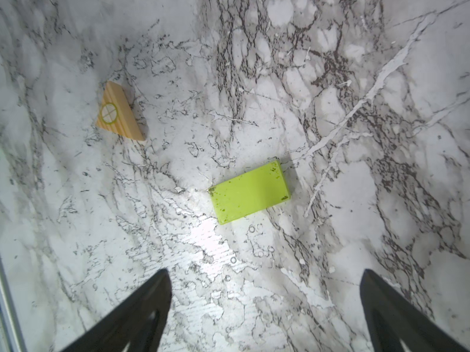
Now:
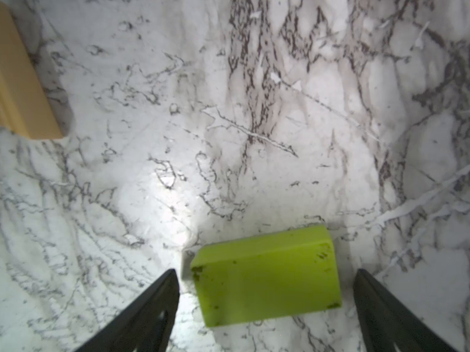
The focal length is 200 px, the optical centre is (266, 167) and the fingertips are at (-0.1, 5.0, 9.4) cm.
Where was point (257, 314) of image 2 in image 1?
[245, 211]
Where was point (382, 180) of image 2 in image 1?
[306, 129]
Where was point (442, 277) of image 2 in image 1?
[356, 181]
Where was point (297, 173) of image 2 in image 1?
[259, 135]
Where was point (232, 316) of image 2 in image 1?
[232, 214]
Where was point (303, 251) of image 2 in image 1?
[263, 168]
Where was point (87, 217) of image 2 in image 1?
[155, 181]
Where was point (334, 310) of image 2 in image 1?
[295, 214]
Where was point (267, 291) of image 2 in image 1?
[248, 195]
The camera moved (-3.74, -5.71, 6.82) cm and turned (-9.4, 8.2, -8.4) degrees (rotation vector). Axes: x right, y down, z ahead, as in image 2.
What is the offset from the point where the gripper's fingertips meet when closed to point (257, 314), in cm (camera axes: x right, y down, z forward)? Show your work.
In image 1: (245, 211)
Lens distortion: small
Corrected for the turn = (245, 211) rotated by (9.4, -8.2, 8.4) degrees = (212, 173)
Shift in y = 173 - 314 = -141 px
Pixels from centre = 173 - 167 = 6 px
Depth = (focal length * move down - pixels from centre * move ahead) / shift = (200 * (-5.71) - 6 * 6.82) / (-141) = (-1142 - 40.92) / (-141) = -1182.92 / (-141) = 8.4 cm
Right of the camera ≈ -0.4 cm
Down from the camera ≈ 5.8 cm
Offset = (right, down, depth) - fingertips = (-0.4, 5.8, 8.4) - (-0.1, 5.0, 9.4) = (-0.3, 0.8, -1.0) cm
If I closed now, would that point be between the fingertips? yes
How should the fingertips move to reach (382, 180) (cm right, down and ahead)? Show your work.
In image 1: (306, 129)
Lens distortion: small
Corrected for the turn = (306, 129) rotated by (9.4, -8.2, 8.4) degrees = (286, 99)
Shift in x = 286 - 382 = -96 px
Pixels from centre = 286 - 266 = 20 px
Depth = (focal length * move right - pixels from centre * move ahead) / shift = (200 * (-3.74) - 20 * 6.82) / (-96) = (-748 - 136.4) / (-96) = -884.4 / (-96) = 9.2 cm
Right of the camera = (x - centre x) * depth / focal length = (382 - 266) * 9.2 / 200 = 5.3 cm
Down from the camera = (y - centre y) * depth / focal length = (180 - 167) * 9.2 / 200 = 0.6 cm
Offset = (right, down, depth) - fingertips = (5.3, 0.6, 9.2) - (-0.1, 5.0, 9.4) = (5.4, -4.4, -0.2) cm
If I closed now, would that point be between the fingertips? no
